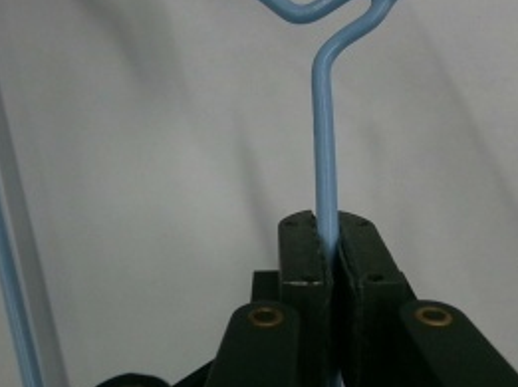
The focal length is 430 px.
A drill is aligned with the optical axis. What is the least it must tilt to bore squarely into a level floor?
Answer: 25 degrees
